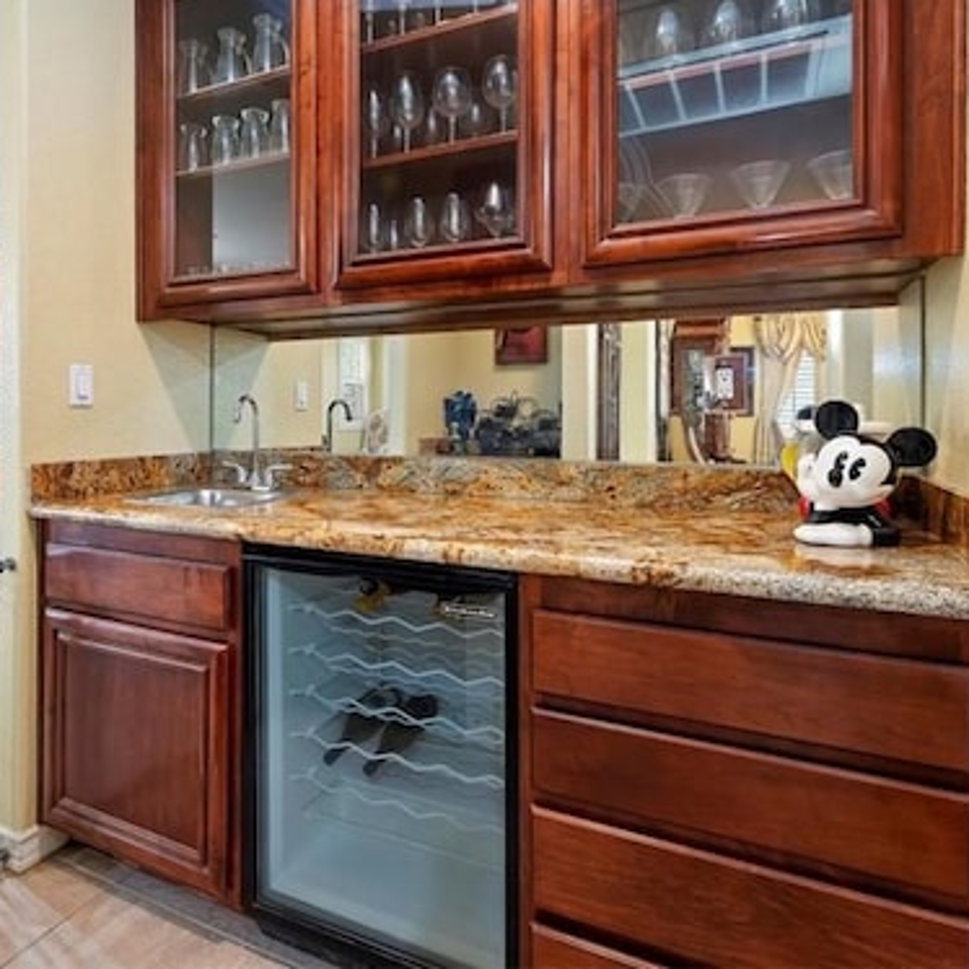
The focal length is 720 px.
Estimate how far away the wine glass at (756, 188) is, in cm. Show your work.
Endpoints: (730, 172), (788, 172)
Physical size ≈ 11.7 cm
Size in the image = 788 - 730 = 58 px
Distance from the camera = focal length · physical size / size in the image = 720 · 11.7 / 58 = 145.2 cm
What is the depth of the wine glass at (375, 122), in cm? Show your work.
Endpoints: (374, 87), (376, 158)
Physical size ≈ 17.9 cm
Size in the image = √((376 - 374)² + (158 - 87)²) = 71 px
Distance from the camera = focal length · physical size / size in the image = 720 · 17.9 / 71 = 181.5 cm
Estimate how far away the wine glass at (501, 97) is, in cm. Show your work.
Endpoints: (499, 54), (499, 131)
Physical size ≈ 18.0 cm
Size in the image = 131 - 54 = 77 px
Distance from the camera = focal length · physical size / size in the image = 720 · 18.0 / 77 = 168.3 cm
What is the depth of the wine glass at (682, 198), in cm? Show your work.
Endpoints: (656, 184), (710, 184)
Physical size ≈ 11.3 cm
Size in the image = 710 - 656 = 54 px
Distance from the camera = focal length · physical size / size in the image = 720 · 11.3 / 54 = 150.7 cm
